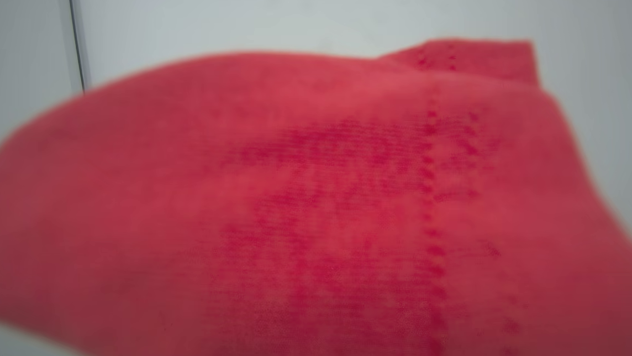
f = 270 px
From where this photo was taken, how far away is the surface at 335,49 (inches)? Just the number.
21.0
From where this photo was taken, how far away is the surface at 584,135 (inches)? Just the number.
18.2
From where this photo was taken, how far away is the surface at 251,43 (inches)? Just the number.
21.9
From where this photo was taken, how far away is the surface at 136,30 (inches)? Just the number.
23.8
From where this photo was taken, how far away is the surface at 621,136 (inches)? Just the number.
17.6
